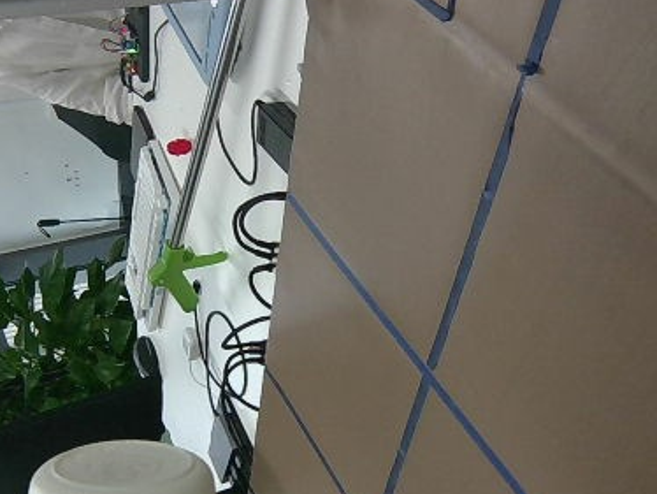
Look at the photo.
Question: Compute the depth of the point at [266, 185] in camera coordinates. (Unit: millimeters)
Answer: Around 984mm.

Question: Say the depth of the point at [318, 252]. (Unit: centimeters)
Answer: Close to 73.4cm.

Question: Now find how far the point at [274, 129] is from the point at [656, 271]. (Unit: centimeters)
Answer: Just about 52.5cm.

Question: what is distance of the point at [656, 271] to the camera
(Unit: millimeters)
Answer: Approximately 411mm.

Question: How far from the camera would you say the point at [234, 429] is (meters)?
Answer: Estimated at 1.275m.

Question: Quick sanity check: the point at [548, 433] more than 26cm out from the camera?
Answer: yes

